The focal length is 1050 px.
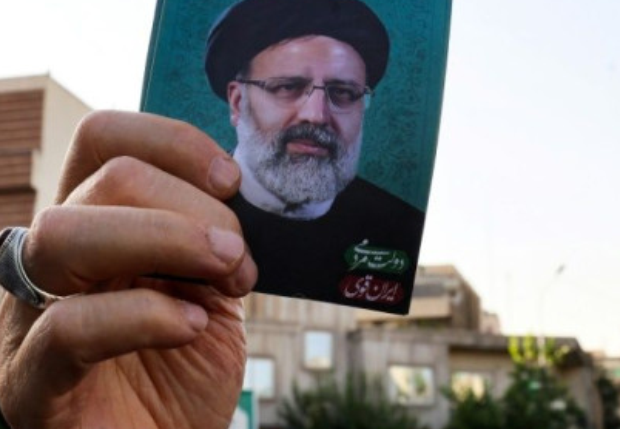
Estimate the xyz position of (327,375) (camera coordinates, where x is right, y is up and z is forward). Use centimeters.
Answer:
(68, -620, 4041)

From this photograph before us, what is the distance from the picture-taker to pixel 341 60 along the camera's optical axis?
4.75 ft

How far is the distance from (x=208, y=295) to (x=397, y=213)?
288 millimetres

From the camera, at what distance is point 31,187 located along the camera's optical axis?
128ft

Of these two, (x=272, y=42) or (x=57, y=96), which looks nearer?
(x=272, y=42)

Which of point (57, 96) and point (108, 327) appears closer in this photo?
point (108, 327)

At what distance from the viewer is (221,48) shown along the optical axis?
58.0 inches

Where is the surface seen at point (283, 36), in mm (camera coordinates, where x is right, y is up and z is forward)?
(-37, 245, 1459)

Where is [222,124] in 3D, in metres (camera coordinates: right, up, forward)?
(-0.12, 0.12, 1.47)

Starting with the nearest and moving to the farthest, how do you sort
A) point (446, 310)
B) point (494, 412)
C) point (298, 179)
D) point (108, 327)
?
point (108, 327) → point (298, 179) → point (494, 412) → point (446, 310)

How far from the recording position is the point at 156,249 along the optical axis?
3.97ft

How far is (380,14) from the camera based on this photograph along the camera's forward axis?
1457 mm

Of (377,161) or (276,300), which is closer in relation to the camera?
(377,161)

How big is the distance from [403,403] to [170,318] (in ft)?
135

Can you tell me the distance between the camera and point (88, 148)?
4.38 ft

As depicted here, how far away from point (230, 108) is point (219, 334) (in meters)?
0.36

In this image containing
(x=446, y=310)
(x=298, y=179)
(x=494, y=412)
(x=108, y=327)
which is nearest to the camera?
(x=108, y=327)

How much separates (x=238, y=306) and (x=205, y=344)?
3.7 inches

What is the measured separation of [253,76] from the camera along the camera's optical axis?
147 centimetres

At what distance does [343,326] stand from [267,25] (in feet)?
132

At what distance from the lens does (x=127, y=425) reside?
1.47 m

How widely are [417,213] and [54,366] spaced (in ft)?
1.69

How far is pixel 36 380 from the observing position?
1.28 meters
